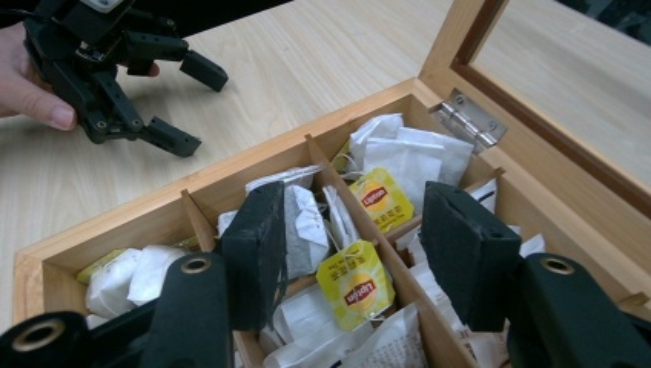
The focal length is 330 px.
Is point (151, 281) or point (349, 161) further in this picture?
point (349, 161)

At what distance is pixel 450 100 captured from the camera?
0.621 ft

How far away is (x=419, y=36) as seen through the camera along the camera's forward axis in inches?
14.13

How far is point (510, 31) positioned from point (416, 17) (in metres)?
0.10

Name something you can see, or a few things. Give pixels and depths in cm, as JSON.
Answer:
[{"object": "yellow-tagged tea bag", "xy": [355, 285], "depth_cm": 13.9}]

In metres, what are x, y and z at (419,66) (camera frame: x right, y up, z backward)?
(0.094, 0.116, -0.329)

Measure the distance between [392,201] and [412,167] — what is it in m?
0.02

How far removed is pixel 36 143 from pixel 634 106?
524mm

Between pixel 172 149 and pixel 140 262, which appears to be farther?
pixel 172 149

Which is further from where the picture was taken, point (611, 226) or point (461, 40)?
point (461, 40)

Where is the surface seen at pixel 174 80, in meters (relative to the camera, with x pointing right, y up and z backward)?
(-0.154, 0.106, -0.340)

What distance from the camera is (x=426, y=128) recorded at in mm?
196

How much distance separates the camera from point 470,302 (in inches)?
2.92

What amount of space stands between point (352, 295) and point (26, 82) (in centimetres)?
26.7

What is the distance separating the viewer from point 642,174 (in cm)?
24.1

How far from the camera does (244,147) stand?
0.28 meters

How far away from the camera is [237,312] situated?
0.238 feet

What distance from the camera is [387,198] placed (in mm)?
172
